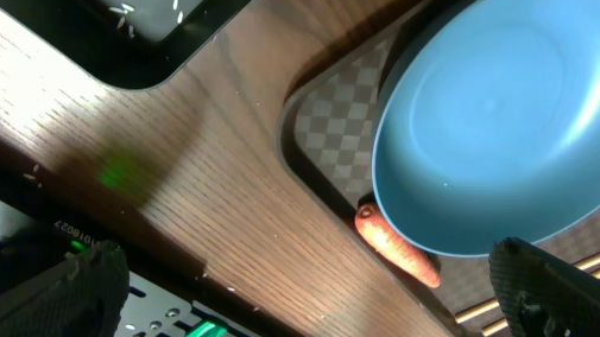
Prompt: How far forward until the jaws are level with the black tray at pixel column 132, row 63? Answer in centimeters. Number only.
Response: 12.1

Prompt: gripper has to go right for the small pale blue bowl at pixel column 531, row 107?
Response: yes

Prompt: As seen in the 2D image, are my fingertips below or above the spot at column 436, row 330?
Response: above

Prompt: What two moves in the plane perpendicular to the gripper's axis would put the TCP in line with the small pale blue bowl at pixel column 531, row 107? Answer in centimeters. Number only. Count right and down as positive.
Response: [16.2, 3.7]

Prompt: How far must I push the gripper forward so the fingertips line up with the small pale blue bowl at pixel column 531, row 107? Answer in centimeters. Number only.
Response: 18.1

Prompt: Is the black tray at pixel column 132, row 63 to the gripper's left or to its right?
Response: left

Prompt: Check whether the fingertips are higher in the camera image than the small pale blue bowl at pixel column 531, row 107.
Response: no

